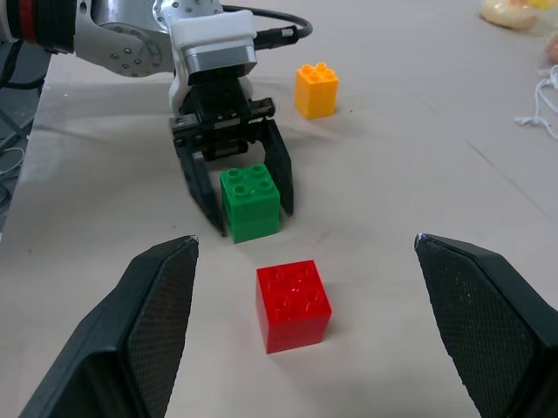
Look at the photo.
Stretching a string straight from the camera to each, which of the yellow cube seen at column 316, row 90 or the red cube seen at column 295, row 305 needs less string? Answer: The red cube
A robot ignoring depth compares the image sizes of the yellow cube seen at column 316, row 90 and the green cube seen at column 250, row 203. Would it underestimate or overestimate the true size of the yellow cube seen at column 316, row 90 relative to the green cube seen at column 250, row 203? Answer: Underestimate
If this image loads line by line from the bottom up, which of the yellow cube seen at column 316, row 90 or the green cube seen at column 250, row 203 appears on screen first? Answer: The green cube
